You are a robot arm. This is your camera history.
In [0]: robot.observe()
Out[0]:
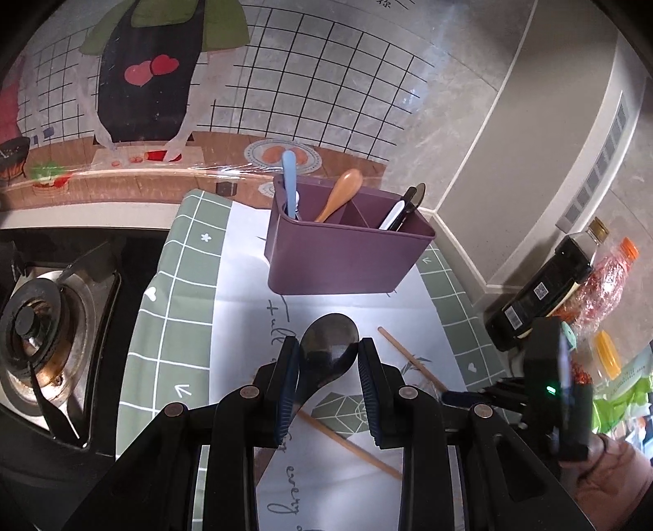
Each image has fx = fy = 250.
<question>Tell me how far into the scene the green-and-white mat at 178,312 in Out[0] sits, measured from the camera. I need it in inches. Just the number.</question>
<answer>8.7</answer>
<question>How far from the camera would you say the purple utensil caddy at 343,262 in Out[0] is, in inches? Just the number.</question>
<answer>10.7</answer>
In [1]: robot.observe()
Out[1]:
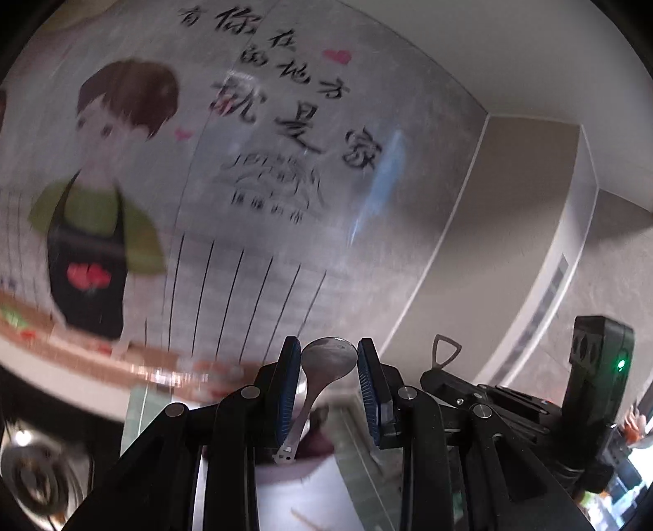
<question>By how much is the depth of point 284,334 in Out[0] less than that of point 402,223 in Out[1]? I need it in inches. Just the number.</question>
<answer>4.8</answer>
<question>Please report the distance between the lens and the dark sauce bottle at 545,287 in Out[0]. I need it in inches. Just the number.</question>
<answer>10.3</answer>
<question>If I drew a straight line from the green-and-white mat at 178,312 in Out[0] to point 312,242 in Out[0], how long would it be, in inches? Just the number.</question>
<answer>6.0</answer>
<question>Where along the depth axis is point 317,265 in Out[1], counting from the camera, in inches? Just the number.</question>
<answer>14.1</answer>
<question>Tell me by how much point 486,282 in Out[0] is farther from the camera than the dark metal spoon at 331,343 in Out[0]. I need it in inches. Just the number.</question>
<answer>9.1</answer>
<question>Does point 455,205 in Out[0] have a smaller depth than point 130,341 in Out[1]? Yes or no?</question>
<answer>No.</answer>
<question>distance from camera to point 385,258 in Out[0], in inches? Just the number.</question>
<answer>11.2</answer>
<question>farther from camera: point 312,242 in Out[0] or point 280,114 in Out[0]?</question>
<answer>point 280,114 in Out[0]</answer>
